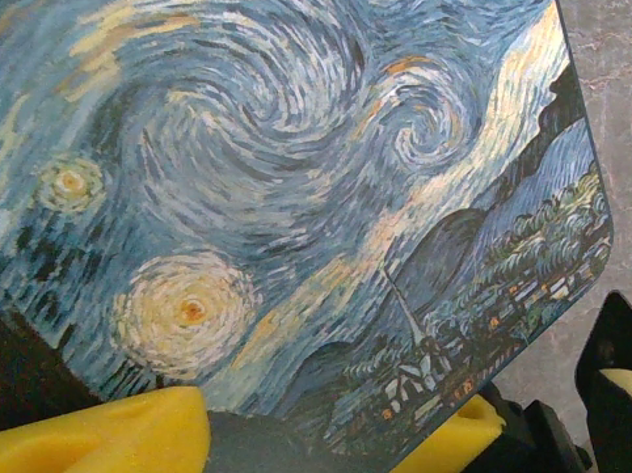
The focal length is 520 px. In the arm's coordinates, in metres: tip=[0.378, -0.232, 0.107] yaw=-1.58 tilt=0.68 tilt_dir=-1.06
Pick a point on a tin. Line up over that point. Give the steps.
Tin: pixel (277, 129)
Going straight down, the gripper lands at: (342, 359)
Gap right in the image ≈ -0.012 m
Gap up in the image ≈ 0.049 m
Image right, in the arm's axes = (cos(yaw), sin(yaw)) = (cos(-1.58), sin(-1.58)) = (-0.009, -1.000)
Image up, in the arm's axes = (-sin(yaw), cos(yaw)) = (1.000, -0.009)
Move = gap right × image right + gap up × image up = -0.012 × (-0.009, -1.000) + 0.049 × (1.000, -0.009) = (0.049, 0.012) m
Goal = tip + move = (0.378, -0.232) + (0.049, 0.012) = (0.427, -0.220) m
Length of the move = √(0.049² + 0.012²) = 0.050 m
Lined up before the move (within 0.02 m)? 0.050 ≥ 0.02, so no
